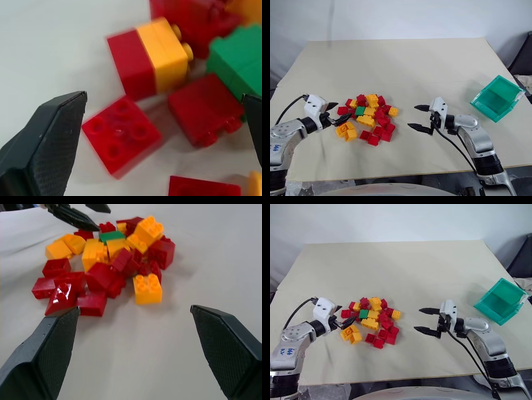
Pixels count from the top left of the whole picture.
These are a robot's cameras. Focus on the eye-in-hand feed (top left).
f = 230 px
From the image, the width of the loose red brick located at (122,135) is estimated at 3 cm.
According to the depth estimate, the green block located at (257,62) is 12 cm from the camera.
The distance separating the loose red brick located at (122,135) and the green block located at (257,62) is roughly 8 cm.
